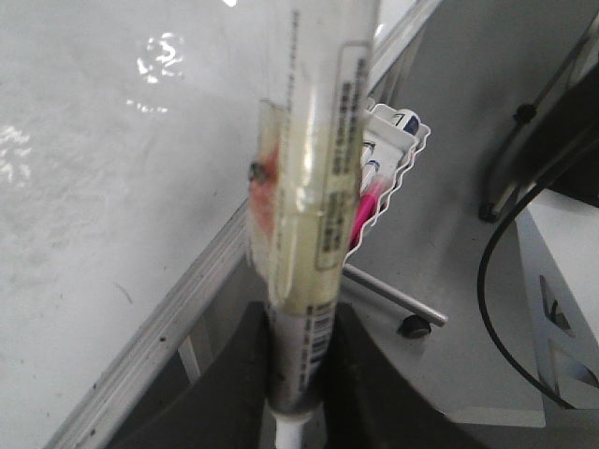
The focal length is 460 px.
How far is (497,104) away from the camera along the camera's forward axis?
5.710 ft

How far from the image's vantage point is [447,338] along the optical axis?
47.16 inches

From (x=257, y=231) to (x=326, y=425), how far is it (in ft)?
0.150

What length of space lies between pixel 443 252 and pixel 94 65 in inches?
49.63

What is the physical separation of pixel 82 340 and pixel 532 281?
0.397 meters

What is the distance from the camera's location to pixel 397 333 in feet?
3.868

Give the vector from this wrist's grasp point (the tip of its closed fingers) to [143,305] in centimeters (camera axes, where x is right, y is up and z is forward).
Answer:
(-7.0, -1.2, 9.3)

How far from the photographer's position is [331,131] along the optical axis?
0.082 meters

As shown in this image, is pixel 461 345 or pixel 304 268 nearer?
pixel 304 268

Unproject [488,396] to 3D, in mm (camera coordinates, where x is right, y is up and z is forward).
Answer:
(459, -464, 1137)

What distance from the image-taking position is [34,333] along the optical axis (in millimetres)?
178

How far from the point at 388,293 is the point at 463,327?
227 millimetres

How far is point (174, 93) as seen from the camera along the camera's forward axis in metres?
0.225

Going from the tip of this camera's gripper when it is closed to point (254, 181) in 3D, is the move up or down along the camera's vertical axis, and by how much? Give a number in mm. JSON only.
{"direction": "up", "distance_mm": 39}

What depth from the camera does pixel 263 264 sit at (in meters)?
0.105

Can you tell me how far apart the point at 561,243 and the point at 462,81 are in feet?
4.949

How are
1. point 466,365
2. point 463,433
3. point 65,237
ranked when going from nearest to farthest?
point 463,433
point 65,237
point 466,365

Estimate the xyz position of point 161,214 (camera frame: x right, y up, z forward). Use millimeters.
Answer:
(-65, -4, 218)

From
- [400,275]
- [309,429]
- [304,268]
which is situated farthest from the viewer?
[400,275]

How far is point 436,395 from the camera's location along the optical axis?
111.9 cm

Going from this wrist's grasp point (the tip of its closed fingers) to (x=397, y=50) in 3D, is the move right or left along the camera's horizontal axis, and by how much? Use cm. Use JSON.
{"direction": "right", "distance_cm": 7.7}

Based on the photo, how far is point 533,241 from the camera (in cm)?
42.2

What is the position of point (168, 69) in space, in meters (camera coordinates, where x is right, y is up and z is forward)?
(-0.063, 0.065, 0.223)

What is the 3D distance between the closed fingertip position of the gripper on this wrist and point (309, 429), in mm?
24

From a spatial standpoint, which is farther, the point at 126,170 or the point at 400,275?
the point at 400,275

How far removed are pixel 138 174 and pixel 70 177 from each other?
2.9 cm
